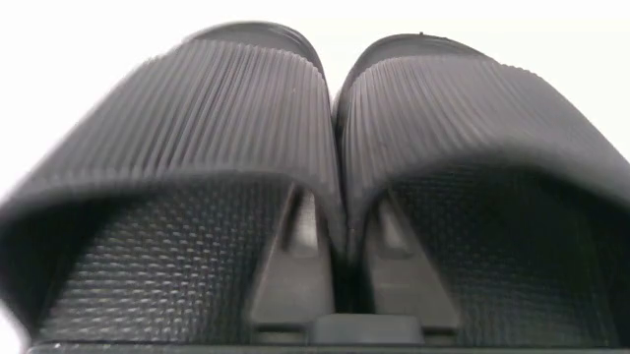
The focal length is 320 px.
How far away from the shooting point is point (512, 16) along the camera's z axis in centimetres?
21.9

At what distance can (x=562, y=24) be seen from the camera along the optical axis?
8.48 inches

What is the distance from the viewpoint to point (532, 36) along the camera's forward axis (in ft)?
0.696

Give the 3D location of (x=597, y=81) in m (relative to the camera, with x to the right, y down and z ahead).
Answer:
(0.170, -0.056, 0.192)

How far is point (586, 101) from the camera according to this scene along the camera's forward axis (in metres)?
0.186

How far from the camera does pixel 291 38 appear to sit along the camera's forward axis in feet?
0.485

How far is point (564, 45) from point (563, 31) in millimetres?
13

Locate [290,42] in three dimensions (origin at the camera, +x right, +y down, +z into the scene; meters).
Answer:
(-0.010, -0.060, 0.146)

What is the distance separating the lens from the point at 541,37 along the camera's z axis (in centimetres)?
21.1

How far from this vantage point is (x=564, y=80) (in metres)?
0.194

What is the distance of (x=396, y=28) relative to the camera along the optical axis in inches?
8.63

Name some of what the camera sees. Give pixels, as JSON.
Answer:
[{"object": "black slippers", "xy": [226, 128]}]
